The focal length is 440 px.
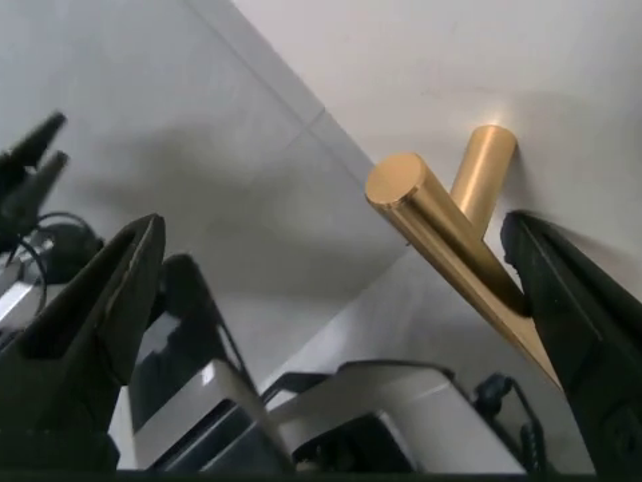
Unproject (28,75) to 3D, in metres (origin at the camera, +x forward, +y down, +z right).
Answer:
(0.509, -0.199, -0.352)

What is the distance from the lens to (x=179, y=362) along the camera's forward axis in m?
0.423

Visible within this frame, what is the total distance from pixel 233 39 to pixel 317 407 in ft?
1.576

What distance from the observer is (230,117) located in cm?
60.2

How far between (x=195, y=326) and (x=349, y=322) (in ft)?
1.654

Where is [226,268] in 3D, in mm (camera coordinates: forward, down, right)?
(770, 48, -166)

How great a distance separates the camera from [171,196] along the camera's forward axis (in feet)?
2.135

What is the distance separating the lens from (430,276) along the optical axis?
33.26 inches

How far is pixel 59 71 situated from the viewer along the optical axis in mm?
512

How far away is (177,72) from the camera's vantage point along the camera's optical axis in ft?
1.783

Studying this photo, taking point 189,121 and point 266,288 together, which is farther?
point 266,288

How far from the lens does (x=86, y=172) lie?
0.591 meters

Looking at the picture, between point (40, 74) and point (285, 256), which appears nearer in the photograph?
point (40, 74)

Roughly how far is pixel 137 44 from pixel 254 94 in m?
0.157

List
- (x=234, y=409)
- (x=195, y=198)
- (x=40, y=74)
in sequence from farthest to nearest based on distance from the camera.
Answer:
(x=195, y=198), (x=40, y=74), (x=234, y=409)

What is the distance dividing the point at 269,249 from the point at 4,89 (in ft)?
1.446

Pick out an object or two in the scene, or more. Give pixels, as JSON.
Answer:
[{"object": "handle", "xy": [443, 220]}]

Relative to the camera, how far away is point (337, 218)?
0.779 metres
